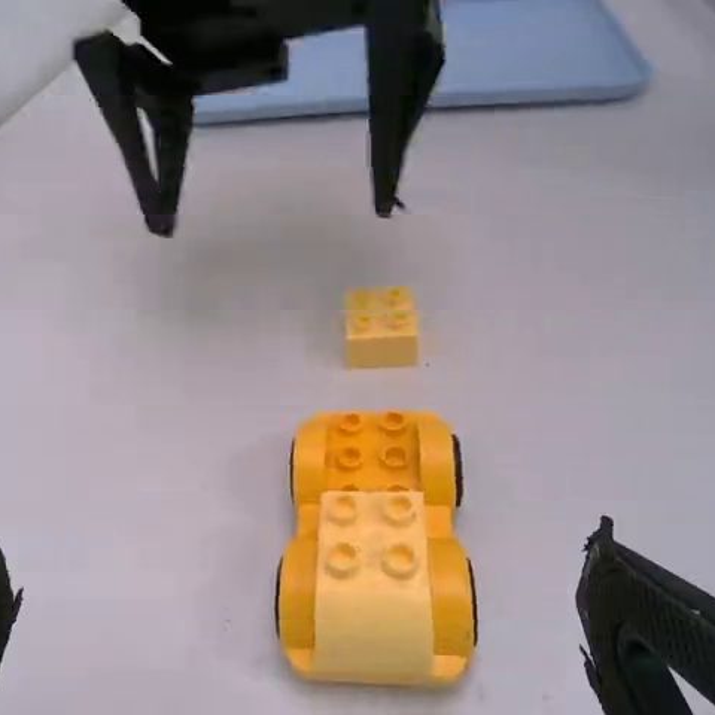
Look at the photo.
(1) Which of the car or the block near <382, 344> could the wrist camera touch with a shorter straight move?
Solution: the car
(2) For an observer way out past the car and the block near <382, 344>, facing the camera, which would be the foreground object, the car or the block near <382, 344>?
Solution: the block
